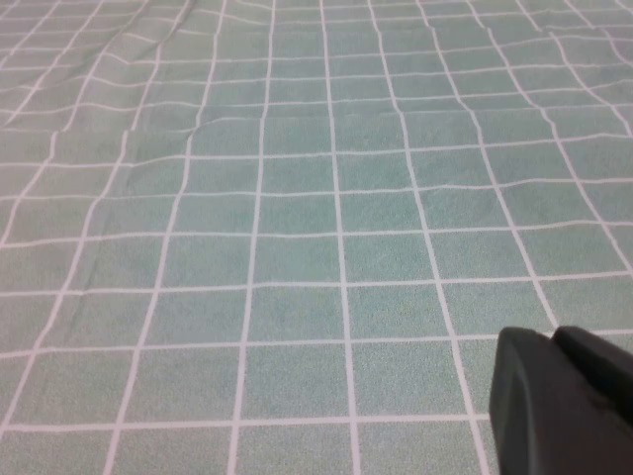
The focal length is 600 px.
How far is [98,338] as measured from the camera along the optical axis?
0.278m

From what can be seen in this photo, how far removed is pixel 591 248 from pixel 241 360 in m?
0.187

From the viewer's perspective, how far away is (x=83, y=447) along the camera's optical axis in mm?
237

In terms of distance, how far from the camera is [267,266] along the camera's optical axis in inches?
12.18

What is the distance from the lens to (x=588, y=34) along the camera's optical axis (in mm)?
503

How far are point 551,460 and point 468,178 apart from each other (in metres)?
0.309

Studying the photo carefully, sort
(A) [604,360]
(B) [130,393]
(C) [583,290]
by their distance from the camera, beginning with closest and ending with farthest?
(A) [604,360] < (B) [130,393] < (C) [583,290]

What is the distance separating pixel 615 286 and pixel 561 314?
0.035 m

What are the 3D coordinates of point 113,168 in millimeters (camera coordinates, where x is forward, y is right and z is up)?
(383, -127, 49)

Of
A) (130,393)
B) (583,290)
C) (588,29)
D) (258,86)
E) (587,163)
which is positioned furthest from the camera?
(588,29)

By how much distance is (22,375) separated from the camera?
0.869 ft

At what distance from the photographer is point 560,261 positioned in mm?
303

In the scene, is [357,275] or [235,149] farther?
[235,149]

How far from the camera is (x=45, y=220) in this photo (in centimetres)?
34.7

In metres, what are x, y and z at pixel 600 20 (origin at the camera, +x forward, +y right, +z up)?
(0.526, 0.252, 0.197)

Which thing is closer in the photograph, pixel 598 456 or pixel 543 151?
pixel 598 456

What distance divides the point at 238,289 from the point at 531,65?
309 mm

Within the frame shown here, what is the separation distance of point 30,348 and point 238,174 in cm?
15.7

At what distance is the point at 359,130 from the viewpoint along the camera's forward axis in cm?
40.6

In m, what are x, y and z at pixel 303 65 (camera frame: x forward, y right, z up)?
(0.482, -0.008, 0.145)

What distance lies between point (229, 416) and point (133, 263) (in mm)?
111

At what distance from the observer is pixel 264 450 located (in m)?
0.233

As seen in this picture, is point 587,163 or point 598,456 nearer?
point 598,456
